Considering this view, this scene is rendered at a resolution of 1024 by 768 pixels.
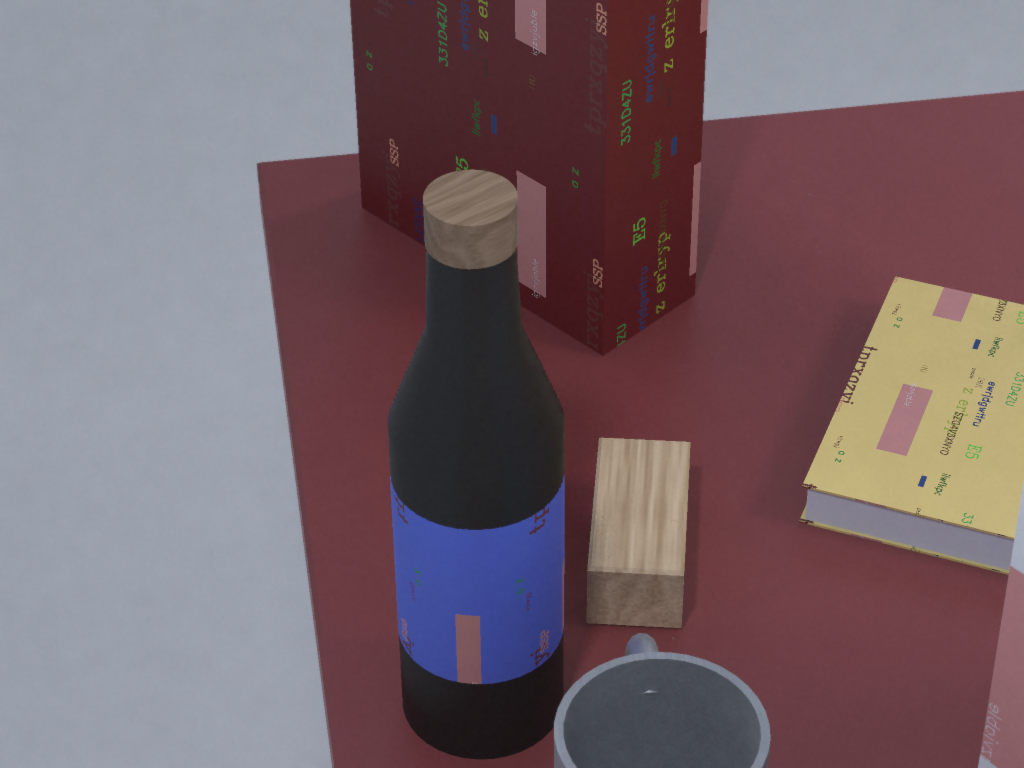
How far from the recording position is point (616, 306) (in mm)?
1112

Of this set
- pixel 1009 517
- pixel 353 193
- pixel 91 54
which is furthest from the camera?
pixel 91 54

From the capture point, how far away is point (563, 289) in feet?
3.675

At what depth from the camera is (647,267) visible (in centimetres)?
111.5

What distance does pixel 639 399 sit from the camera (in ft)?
3.614

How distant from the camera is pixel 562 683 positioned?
0.961m

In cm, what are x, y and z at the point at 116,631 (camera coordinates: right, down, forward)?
(-31.7, 19.8, 209.2)

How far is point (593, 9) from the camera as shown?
1016 millimetres

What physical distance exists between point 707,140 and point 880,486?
0.892ft

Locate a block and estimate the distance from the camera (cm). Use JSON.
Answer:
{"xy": [638, 533], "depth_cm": 99.5}

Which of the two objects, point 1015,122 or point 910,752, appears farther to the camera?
point 1015,122

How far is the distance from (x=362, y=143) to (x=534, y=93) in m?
0.135

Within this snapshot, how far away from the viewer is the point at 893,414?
3.485 ft

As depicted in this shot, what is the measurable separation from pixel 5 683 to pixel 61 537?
16.7cm

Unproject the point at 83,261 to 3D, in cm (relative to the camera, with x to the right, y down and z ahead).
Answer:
(-40.4, -11.6, 246.3)

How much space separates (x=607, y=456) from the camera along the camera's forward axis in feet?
3.374

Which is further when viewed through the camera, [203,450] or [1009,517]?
[203,450]

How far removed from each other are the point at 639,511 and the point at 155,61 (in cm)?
181.0
